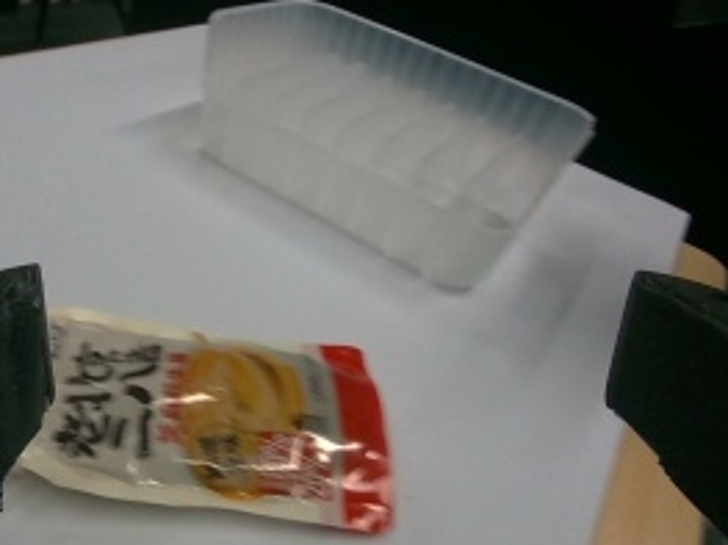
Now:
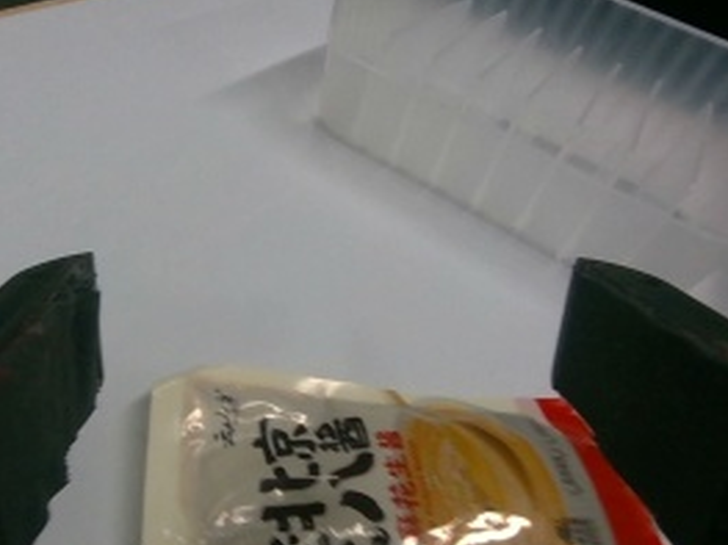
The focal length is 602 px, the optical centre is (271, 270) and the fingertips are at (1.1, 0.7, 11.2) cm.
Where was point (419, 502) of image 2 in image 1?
[183, 394]
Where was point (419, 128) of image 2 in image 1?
[270, 152]
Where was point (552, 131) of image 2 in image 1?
[365, 154]
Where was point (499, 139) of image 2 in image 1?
[327, 160]
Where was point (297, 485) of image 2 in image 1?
[93, 381]
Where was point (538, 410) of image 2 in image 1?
[317, 352]
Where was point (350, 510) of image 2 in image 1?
[129, 398]
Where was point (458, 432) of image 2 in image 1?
[235, 357]
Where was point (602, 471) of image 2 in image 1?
[347, 389]
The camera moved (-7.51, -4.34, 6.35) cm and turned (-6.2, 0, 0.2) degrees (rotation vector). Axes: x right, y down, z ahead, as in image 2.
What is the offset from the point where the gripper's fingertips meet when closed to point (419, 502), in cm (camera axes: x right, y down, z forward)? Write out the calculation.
In image 1: (183, 394)
Lens distortion: small
Corrected for the turn = (183, 394) rotated by (6.2, 0, -0.2) degrees = (185, 328)
Shift in x = 185 - 419 = -234 px
Pixels from centre = 185 - 271 = -86 px
Depth = (focal length · move right - pixels from centre · move ahead) / shift = (602 · (-7.51) - (-86) · 6.35) / (-234) = (-4521.02 - (-546.1)) / (-234) = -3974.92 / (-234) = 17.0 cm
Right of the camera = (x - centre x) · depth / focal length = (419 - 271) · 17.0 / 602 = 4.2 cm
Down from the camera = (y - centre y) · depth / focal length = (502 - 270) · 17.0 / 602 = 6.6 cm
From the fingertips = (right, down, depth) - fingertips = (4.2, 6.6, 17.0) - (1.1, 0.7, 11.2) = (3.1, 5.9, 5.8) cm
Is that point where the fingertips would close? no
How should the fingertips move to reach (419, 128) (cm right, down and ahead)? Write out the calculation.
In image 1: (270, 152)
Lens distortion: small
Corrected for the turn = (270, 152) rotated by (6.2, 0, -0.2) degrees = (269, 83)
Shift in x = 269 - 419 = -150 px
Pixels from centre = 269 - 271 = -2 px
Depth = (focal length · move right - pixels from centre · move ahead) / shift = (602 · (-7.51) - (-2) · 6.35) / (-150) = (-4521.02 - (-12.7)) / (-150) = -4508.32 / (-150) = 30.1 cm
Right of the camera = (x - centre x) · depth / focal length = (419 - 271) · 30.1 / 602 = 7.4 cm
Down from the camera = (y - centre y) · depth / focal length = (128 - 270) · 30.1 / 602 = -7.1 cm
From the fingertips = (right, down, depth) - fingertips = (7.4, -7.1, 30.1) - (1.1, 0.7, 11.2) = (6.3, -7.8, 18.9) cm
Is that point where the fingertips would close? no
